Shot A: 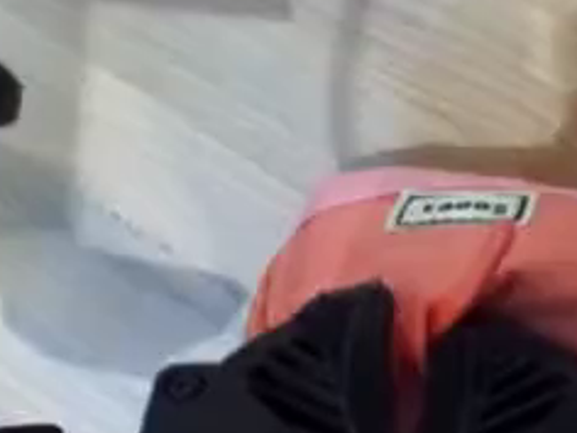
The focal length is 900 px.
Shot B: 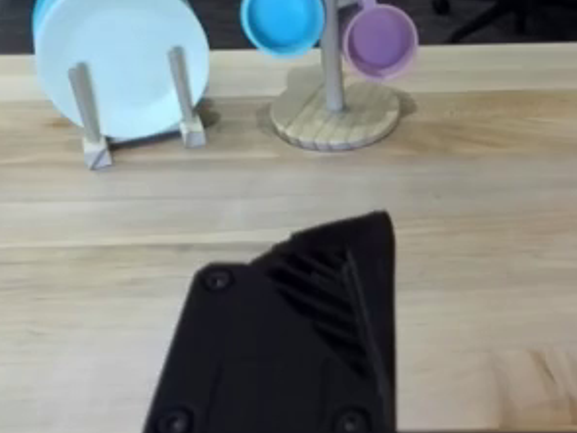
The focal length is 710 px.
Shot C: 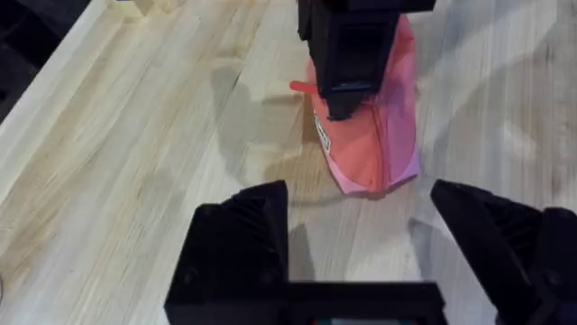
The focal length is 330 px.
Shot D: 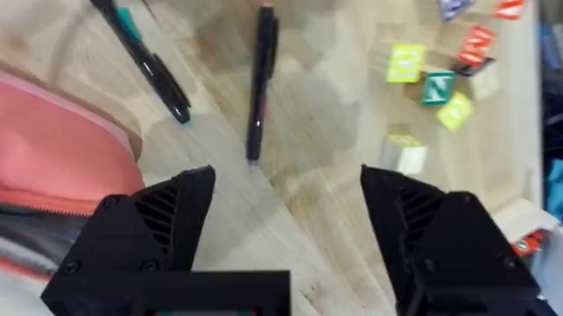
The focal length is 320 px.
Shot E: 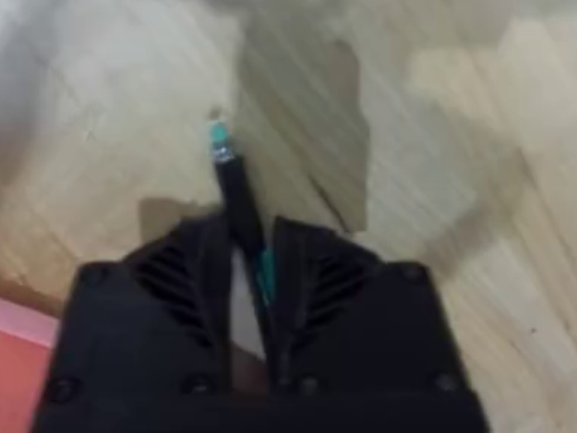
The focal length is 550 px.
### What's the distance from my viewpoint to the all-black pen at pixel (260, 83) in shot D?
26.2 cm

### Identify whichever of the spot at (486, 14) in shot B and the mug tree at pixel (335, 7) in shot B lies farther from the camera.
the spot at (486, 14) in shot B

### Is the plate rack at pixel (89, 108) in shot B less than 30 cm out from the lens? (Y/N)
N

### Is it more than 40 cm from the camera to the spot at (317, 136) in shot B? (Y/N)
Y

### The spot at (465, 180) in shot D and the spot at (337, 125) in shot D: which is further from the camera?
the spot at (465, 180) in shot D

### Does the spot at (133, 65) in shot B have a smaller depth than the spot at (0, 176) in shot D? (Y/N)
N

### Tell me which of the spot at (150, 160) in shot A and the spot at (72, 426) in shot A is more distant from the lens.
the spot at (72, 426) in shot A

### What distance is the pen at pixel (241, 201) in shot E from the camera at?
19.9 cm

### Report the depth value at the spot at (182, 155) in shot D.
27.7 cm

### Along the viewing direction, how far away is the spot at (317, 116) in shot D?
29.8 cm

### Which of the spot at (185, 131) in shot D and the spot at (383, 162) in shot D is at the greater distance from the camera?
the spot at (383, 162) in shot D

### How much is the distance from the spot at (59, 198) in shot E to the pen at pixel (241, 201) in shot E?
6.7 cm

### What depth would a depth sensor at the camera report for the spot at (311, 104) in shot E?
19.0 cm

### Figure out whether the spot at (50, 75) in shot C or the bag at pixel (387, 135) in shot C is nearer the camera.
the bag at pixel (387, 135) in shot C

